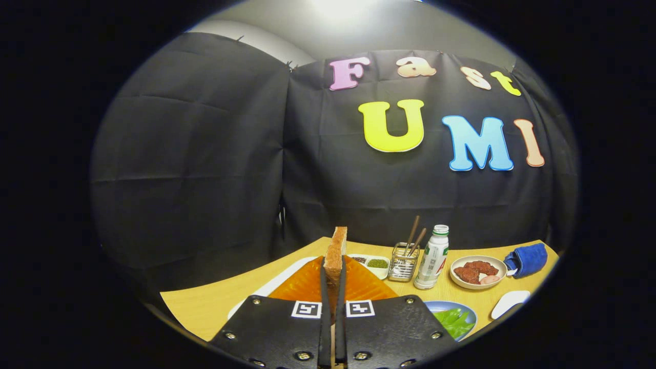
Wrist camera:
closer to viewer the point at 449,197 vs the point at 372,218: The point at 449,197
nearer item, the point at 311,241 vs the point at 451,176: The point at 451,176
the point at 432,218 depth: 648 millimeters
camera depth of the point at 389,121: 734 millimeters
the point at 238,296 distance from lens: 300 millimeters
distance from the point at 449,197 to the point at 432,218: 135 millimeters
